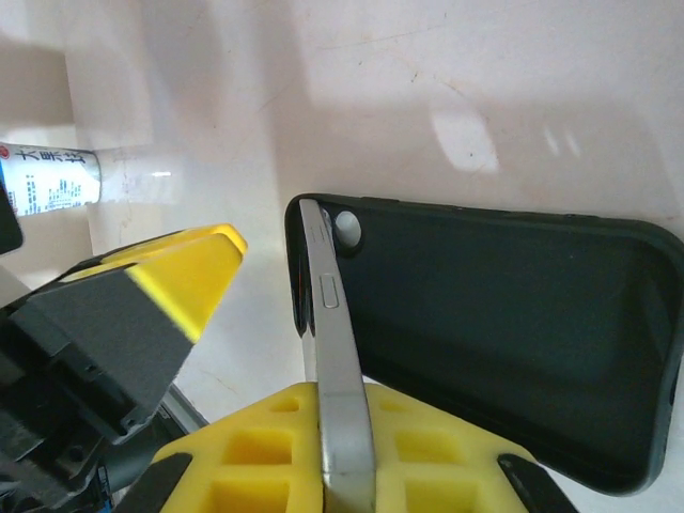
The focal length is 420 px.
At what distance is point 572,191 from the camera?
113mm

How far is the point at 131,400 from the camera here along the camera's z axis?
0.501 ft

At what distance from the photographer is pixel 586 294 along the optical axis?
0.109m

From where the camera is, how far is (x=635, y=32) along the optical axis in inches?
3.84

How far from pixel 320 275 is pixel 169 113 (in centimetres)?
25.6

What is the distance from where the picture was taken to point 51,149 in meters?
0.466

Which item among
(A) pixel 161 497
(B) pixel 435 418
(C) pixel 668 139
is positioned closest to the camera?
(A) pixel 161 497

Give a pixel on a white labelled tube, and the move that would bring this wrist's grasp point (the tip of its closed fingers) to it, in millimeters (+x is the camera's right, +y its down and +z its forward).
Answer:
(48, 180), offset (-316, -116, 355)

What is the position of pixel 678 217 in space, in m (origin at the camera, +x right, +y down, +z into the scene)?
(0.079, -0.009, 0.097)

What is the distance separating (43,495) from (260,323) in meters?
0.133

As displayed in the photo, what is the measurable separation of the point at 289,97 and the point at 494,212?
0.118 meters

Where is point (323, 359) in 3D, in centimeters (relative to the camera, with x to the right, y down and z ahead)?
(-0.3, 2.0, 8.1)

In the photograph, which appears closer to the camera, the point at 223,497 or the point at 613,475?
the point at 223,497

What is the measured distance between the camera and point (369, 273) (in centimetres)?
16.6

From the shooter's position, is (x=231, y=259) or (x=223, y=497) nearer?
(x=223, y=497)

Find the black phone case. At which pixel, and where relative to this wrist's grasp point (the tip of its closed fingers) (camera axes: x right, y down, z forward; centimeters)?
[513, 342], offset (5.1, -0.8, 3.3)

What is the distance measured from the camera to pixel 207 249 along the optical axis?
0.161 m

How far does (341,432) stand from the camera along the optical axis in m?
0.066

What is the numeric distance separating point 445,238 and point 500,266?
0.021 metres
